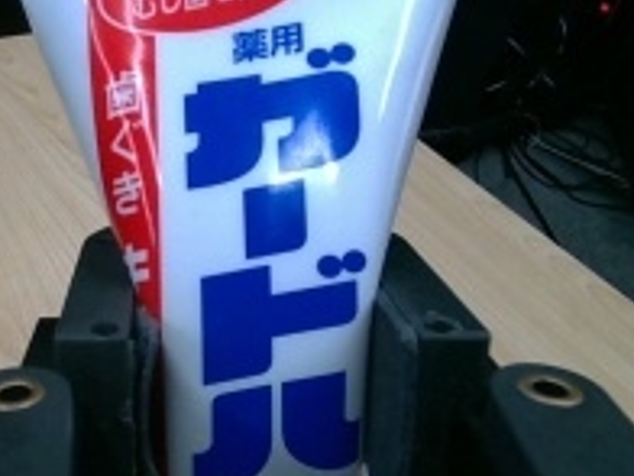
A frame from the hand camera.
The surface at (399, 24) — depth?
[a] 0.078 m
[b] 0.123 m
[a] 0.078 m
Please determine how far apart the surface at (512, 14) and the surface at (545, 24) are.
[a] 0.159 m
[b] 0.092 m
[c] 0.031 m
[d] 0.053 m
[a] 0.159 m
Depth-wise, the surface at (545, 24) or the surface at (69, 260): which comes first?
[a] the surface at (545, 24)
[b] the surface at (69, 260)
[b] the surface at (69, 260)
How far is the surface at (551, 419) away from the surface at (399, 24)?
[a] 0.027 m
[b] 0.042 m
[b] 0.042 m
